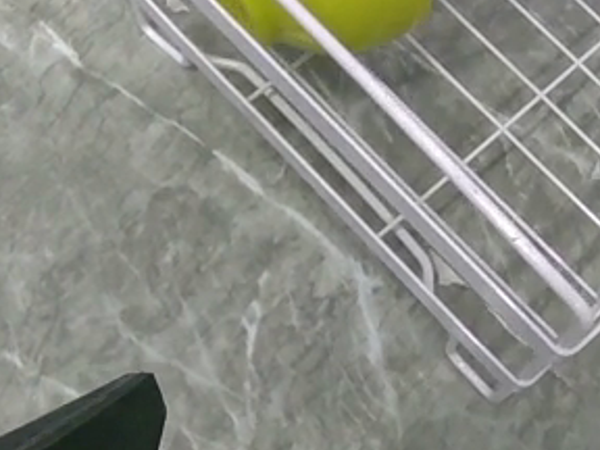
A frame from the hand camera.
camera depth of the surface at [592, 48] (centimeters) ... 42.8
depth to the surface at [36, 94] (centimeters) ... 41.9
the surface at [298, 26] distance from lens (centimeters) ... 29.9
